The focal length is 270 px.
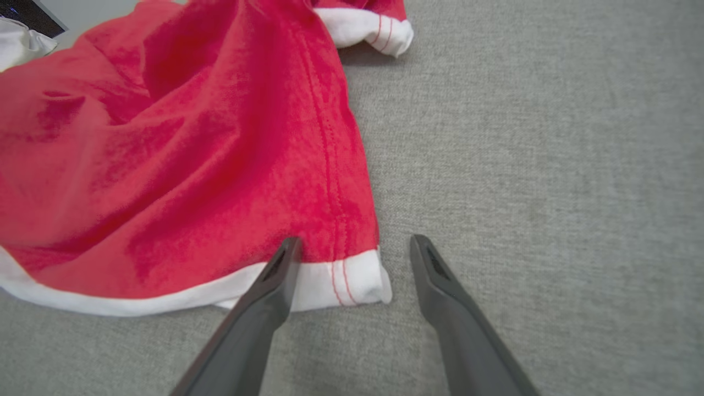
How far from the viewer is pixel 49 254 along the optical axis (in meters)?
0.108

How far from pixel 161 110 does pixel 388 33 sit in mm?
107

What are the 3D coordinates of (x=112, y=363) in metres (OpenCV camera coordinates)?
(-0.089, 0.062, 0.096)

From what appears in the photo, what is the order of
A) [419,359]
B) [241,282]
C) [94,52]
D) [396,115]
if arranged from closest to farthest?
1. [419,359]
2. [241,282]
3. [396,115]
4. [94,52]

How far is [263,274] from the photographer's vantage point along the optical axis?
8.3cm

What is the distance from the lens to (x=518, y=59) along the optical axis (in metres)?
0.124

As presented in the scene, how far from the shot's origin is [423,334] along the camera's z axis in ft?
0.260

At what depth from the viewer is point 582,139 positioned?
97 millimetres

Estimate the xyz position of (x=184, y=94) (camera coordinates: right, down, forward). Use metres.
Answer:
(-0.076, -0.046, 0.122)

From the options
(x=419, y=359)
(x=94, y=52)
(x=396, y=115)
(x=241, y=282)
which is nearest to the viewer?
(x=419, y=359)

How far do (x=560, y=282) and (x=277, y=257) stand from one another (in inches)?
3.37

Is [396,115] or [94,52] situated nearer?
[396,115]

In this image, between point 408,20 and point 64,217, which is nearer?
point 64,217

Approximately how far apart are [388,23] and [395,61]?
1.9 centimetres

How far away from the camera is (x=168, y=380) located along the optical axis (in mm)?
92

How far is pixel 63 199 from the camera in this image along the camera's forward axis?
0.108 m

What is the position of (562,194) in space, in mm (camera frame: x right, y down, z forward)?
(70, -1, 89)

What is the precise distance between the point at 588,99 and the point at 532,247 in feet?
0.231

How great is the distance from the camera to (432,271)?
0.255 feet

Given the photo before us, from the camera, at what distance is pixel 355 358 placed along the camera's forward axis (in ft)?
0.264

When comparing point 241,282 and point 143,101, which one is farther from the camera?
point 143,101

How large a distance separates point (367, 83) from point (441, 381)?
12.5 cm

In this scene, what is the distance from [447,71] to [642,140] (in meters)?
0.079
